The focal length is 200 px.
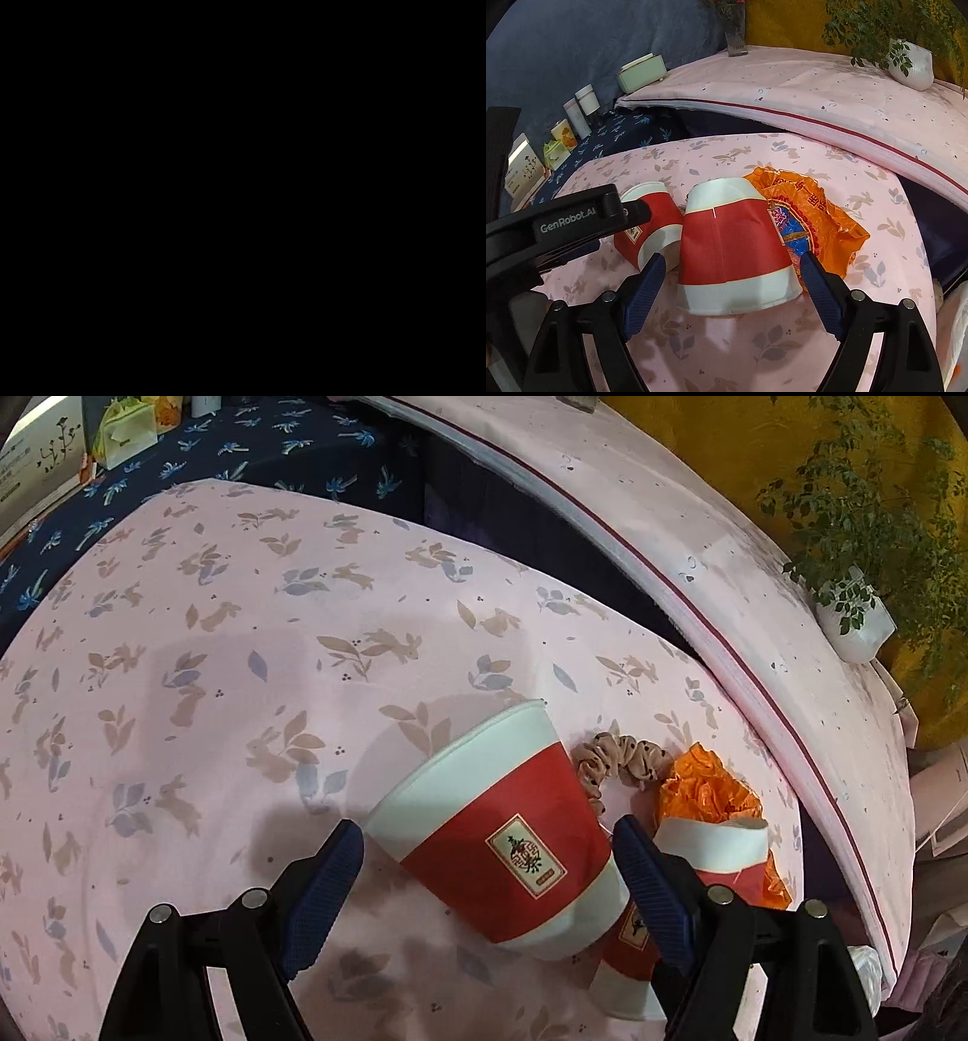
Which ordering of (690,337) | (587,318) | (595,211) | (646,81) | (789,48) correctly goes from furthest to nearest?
(789,48), (646,81), (690,337), (595,211), (587,318)

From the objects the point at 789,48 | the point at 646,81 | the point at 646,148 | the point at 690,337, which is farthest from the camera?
the point at 789,48

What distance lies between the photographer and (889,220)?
146mm

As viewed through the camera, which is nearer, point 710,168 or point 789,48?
point 710,168

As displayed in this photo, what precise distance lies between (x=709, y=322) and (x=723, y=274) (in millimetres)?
51

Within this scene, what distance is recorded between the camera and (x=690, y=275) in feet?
0.397

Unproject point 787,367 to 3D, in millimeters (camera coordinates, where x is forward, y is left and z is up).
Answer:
(94, -40, -117)

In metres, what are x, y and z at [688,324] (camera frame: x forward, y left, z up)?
(0.132, 0.031, -0.100)

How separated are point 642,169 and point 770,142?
197 millimetres

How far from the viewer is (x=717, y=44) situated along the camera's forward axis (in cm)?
87.4

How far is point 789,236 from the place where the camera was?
15.6 cm

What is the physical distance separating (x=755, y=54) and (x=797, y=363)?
97.0 cm

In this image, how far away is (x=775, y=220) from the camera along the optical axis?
0.520ft

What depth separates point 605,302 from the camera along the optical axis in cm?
6.5

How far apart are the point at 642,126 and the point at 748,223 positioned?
0.570 meters

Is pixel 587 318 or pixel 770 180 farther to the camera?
pixel 770 180

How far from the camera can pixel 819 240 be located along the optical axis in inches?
5.80

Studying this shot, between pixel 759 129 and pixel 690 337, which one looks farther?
pixel 759 129

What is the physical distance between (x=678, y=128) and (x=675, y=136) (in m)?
0.030

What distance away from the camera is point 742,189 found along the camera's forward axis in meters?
0.132

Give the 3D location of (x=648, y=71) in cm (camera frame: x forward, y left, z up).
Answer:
(61.7, 30.6, 48.2)

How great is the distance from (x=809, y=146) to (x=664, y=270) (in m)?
0.233

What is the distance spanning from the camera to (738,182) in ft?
0.440
